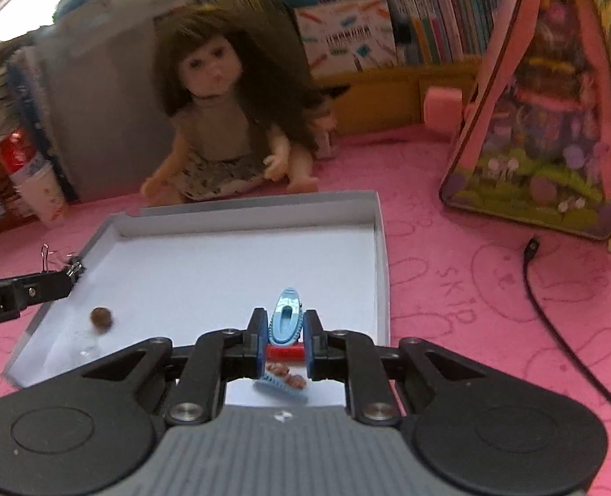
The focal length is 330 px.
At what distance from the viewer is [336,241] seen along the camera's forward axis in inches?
11.21

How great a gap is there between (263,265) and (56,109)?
0.444m

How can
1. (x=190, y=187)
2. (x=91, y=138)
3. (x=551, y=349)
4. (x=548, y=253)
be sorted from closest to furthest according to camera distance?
(x=551, y=349)
(x=548, y=253)
(x=190, y=187)
(x=91, y=138)

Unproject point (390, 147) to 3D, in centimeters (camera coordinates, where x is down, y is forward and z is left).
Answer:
(-12.8, 40.2, -11.0)

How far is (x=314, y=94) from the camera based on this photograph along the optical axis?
1.164 ft

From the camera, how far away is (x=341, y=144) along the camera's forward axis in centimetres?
41.6

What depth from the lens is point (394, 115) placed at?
403mm

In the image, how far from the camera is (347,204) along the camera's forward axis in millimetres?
287

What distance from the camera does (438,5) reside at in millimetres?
320

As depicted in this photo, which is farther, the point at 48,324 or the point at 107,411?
the point at 48,324

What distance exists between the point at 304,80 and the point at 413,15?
176 mm

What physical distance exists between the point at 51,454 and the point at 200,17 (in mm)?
347

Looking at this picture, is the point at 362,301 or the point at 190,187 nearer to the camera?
the point at 362,301

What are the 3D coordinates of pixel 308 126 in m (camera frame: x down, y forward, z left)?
(-0.137, 0.356, -0.004)

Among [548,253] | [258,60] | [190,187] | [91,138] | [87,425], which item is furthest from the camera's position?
[91,138]

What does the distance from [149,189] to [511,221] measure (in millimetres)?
383

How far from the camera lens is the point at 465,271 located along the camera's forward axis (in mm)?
238

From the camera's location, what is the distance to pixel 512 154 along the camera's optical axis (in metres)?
0.232

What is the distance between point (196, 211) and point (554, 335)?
0.332 metres

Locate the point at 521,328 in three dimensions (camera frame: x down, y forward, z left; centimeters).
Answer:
(5.7, 19.0, -15.1)

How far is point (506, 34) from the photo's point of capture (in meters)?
0.165

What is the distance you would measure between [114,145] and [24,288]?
373mm

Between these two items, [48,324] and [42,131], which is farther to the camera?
[42,131]
